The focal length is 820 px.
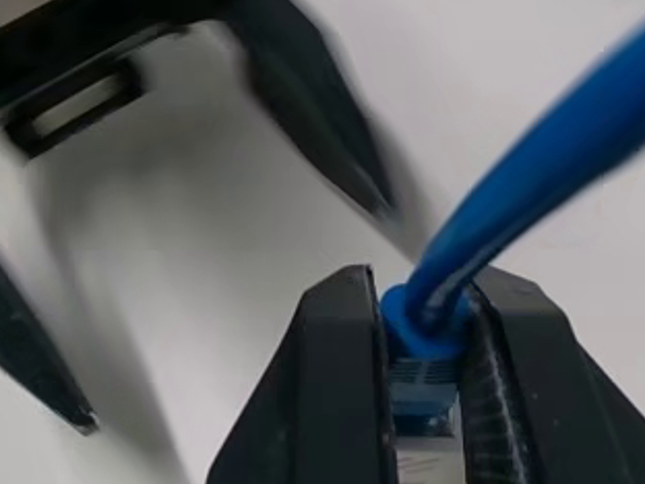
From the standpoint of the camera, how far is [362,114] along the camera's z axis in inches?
6.68

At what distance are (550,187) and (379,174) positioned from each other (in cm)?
11.0

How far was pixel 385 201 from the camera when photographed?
0.165 meters

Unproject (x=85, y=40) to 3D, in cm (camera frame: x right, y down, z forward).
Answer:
(-5.3, -4.5, 18.2)

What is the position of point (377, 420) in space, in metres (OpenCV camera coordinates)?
(0.004, 0.015, 0.067)

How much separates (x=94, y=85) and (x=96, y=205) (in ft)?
0.113

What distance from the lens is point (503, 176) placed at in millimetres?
60

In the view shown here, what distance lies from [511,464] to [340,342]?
0.018 m

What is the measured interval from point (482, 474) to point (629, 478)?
0.050 feet

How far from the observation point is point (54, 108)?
0.630 feet

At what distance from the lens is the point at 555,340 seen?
7.4cm

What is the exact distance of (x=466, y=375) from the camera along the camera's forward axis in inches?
3.27

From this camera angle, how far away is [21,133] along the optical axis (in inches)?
7.57

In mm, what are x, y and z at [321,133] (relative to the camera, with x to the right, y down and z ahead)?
(0, -23, 171)

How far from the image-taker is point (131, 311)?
7.65 inches

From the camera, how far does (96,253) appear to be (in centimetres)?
20.6
